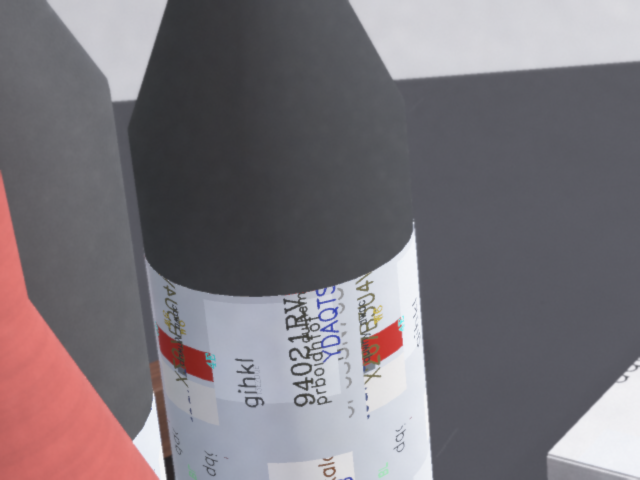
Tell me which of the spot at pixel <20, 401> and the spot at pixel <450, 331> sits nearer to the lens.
the spot at pixel <20, 401>
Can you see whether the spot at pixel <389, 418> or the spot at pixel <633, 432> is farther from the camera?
the spot at pixel <633, 432>
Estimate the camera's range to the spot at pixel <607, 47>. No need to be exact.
about 43 inches
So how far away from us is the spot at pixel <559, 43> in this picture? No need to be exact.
about 43 inches
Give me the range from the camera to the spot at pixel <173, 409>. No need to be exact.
about 22 inches
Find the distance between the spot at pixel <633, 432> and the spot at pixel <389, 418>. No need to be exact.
about 7 inches
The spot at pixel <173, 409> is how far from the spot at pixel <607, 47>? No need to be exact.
about 23 inches
